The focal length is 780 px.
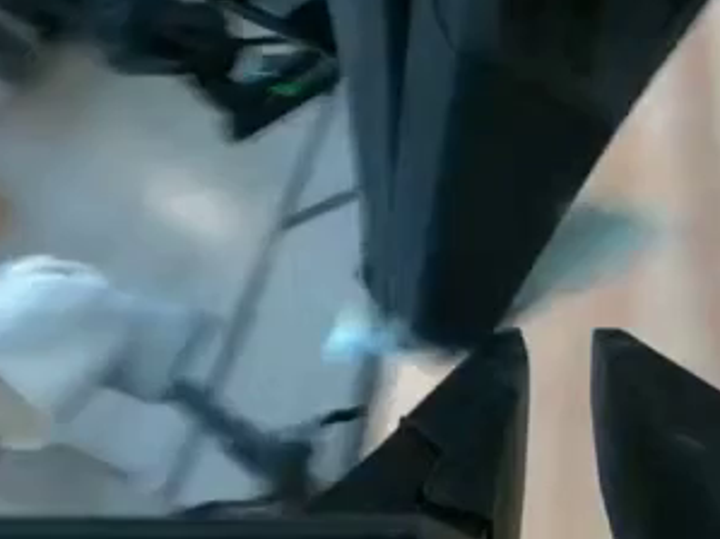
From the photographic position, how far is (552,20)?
0.096 m

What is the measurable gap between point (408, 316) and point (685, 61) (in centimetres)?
31.9

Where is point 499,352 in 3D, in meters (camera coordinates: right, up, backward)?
(0.017, -0.010, -0.095)

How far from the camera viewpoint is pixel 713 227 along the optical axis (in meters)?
0.288

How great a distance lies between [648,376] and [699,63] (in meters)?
0.317

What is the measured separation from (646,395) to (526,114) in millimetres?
39

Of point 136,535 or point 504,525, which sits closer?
point 136,535

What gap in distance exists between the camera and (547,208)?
0.335 feet

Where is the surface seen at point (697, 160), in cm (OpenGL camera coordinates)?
(14.5, 4.7, -31.6)

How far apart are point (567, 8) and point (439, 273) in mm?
38

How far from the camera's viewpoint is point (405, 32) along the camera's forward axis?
0.335 feet

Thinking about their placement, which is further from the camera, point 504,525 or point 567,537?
point 567,537

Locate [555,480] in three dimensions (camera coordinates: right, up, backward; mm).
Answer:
(71, -76, -278)

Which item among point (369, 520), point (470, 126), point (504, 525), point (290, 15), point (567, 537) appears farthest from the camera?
point (567, 537)

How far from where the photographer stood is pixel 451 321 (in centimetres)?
10.3

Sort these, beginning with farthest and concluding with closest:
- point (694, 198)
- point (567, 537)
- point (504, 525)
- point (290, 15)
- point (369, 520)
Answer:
point (694, 198) > point (567, 537) > point (290, 15) > point (504, 525) > point (369, 520)

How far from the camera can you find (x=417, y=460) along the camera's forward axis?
6.8cm

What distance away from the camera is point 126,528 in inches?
1.47

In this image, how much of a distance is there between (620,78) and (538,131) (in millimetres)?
15

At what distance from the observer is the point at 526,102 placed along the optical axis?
3.78 inches

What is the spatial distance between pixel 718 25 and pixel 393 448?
0.360 meters

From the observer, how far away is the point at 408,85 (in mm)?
99

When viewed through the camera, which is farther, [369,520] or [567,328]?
[567,328]
